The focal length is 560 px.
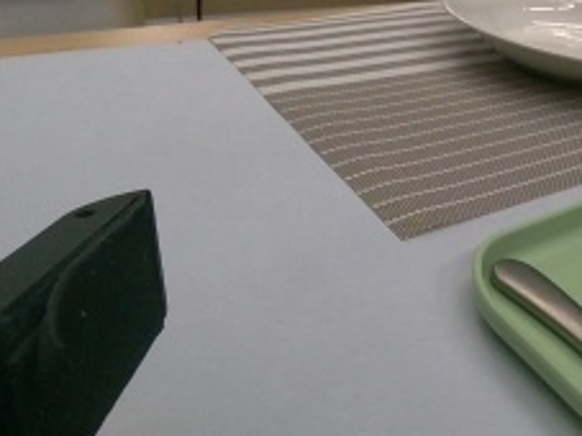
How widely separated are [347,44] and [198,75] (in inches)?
4.78

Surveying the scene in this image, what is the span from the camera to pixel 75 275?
0.072m

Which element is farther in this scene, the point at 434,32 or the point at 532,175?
the point at 434,32

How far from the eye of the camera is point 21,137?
0.299m

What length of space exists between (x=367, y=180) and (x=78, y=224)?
0.652 ft

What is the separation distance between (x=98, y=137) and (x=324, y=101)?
127mm

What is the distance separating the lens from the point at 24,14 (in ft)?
8.671

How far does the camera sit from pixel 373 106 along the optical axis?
333 millimetres

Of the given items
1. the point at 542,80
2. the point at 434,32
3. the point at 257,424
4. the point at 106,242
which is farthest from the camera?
the point at 434,32

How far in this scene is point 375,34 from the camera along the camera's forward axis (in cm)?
43.8

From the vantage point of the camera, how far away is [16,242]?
233 millimetres

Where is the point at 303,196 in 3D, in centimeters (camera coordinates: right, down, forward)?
(0.7, -1.0, 25.9)

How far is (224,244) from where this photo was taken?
0.758 feet

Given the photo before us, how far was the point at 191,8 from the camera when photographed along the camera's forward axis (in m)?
1.530

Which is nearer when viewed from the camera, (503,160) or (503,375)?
(503,375)

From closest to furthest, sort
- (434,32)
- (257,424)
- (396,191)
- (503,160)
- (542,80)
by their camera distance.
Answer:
(257,424), (396,191), (503,160), (542,80), (434,32)

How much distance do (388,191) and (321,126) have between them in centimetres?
7.0

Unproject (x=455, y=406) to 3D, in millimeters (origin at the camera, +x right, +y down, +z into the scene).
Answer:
(50, 58, 167)

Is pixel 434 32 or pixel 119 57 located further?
pixel 434 32

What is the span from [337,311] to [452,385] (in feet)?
0.158

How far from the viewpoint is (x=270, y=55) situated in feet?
1.304

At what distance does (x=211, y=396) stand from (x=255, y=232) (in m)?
0.080

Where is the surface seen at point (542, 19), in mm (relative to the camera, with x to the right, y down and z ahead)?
(215, -171, 446)
